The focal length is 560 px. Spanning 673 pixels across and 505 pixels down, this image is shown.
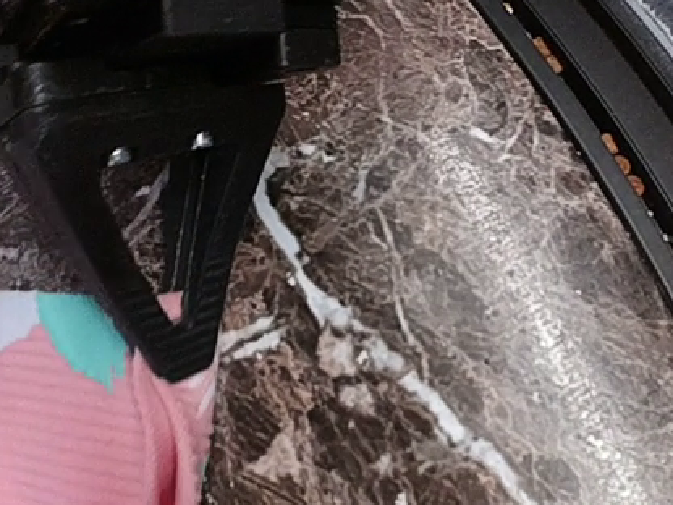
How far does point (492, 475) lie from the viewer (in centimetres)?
14.0

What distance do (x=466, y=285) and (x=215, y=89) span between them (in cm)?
8.8

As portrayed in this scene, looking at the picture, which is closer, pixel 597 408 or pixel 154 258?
pixel 597 408

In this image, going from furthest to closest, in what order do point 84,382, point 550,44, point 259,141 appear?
point 550,44
point 84,382
point 259,141

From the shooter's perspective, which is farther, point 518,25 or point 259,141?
point 518,25

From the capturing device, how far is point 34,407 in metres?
0.16

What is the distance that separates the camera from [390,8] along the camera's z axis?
19.4cm

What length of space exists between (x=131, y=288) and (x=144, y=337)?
0.01 m

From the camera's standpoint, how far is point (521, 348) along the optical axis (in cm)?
15.0

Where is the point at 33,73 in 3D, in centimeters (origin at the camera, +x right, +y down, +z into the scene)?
(-6.0, -3.6, 9.5)

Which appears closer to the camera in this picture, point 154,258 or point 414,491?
point 414,491

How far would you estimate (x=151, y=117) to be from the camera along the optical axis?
115mm

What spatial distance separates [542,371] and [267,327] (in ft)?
0.27

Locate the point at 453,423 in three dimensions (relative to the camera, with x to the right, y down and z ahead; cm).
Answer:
(3.2, 4.7, 14.6)

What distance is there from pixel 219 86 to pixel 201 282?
0.05 metres

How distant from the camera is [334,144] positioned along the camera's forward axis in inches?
7.00

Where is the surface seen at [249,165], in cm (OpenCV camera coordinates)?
(-2.2, -2.2, 13.7)

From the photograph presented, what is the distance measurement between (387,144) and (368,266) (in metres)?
0.04

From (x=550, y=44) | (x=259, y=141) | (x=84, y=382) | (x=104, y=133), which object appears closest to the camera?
(x=104, y=133)

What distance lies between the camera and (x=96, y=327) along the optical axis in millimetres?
160

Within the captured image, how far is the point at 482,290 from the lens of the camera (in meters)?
0.16

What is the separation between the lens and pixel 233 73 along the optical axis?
0.12 meters

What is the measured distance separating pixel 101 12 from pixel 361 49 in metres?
0.12
